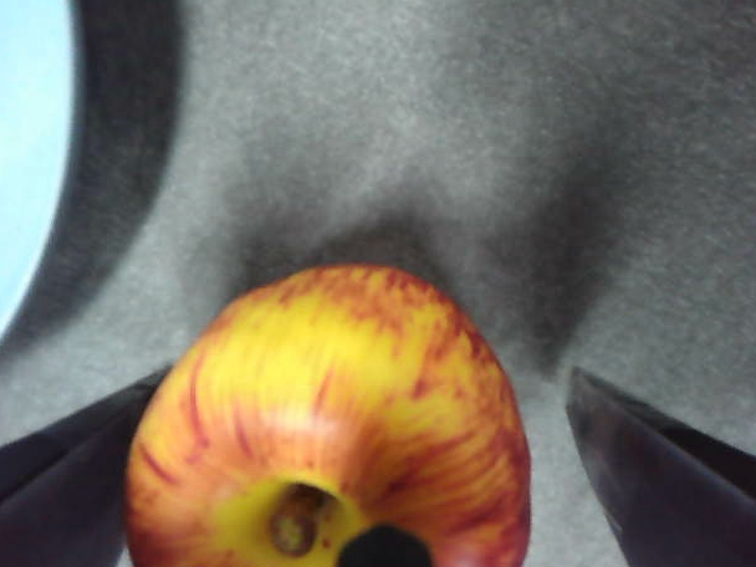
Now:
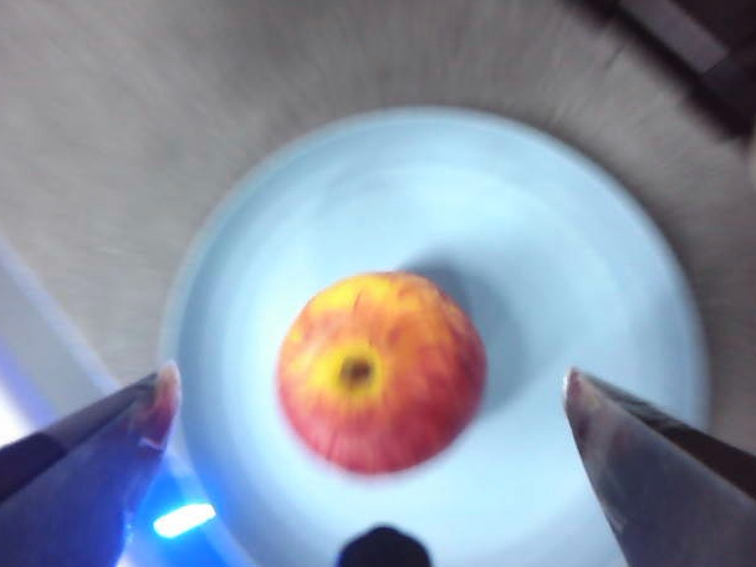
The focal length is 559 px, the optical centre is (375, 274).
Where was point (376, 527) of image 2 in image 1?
out of view
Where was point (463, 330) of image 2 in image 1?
moved
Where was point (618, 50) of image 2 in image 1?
out of view
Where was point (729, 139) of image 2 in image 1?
out of view
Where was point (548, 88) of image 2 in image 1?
out of view
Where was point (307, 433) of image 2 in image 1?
out of view
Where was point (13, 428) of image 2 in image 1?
out of view
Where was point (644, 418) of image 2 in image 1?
on the gripper
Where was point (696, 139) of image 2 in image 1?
out of view
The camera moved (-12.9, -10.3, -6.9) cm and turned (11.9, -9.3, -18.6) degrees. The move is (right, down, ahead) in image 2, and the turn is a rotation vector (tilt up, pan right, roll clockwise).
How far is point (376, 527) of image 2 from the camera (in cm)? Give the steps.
In image 1: out of view, so can't triangulate
Estimated depth ≈ 22.9 cm
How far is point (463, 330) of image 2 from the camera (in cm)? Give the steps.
In image 1: it moved, so can't triangulate
Estimated depth ≈ 17.8 cm
